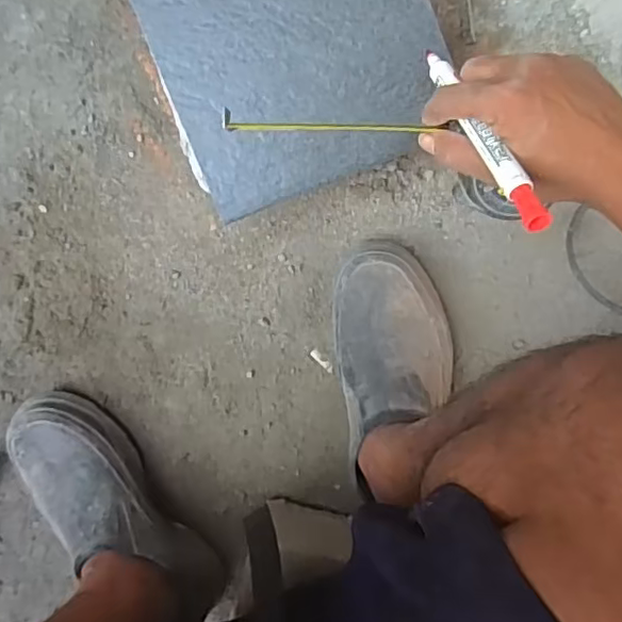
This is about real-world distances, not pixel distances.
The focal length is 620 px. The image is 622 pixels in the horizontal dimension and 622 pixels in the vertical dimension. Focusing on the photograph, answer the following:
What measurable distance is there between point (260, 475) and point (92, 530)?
0.16 metres

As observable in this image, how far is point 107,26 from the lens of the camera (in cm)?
55.3

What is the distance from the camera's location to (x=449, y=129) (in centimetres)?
37.2

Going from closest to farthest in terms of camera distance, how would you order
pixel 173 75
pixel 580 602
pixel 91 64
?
pixel 580 602 < pixel 173 75 < pixel 91 64

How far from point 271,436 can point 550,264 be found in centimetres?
32.1

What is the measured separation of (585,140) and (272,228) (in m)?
0.32

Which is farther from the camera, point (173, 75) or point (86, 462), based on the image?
point (86, 462)

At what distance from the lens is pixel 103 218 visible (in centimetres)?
59.3

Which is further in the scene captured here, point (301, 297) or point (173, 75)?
point (301, 297)

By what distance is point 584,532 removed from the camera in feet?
0.70

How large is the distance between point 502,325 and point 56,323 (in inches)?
17.20

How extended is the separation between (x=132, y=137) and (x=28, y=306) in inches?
7.80

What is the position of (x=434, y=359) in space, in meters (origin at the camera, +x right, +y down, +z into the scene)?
(0.112, 0.039, 0.574)

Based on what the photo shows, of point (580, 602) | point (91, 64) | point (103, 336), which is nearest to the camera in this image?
point (580, 602)

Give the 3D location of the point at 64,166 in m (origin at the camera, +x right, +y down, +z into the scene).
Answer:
(-0.238, -0.142, 0.584)

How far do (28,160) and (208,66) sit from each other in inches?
9.12

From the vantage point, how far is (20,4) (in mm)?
552

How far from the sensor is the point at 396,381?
1.817 ft

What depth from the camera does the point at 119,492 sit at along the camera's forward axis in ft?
2.00

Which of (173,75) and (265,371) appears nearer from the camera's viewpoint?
(173,75)

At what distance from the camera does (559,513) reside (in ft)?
0.74

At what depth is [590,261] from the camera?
56.7 centimetres

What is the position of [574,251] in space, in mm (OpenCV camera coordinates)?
(242, -58, 562)
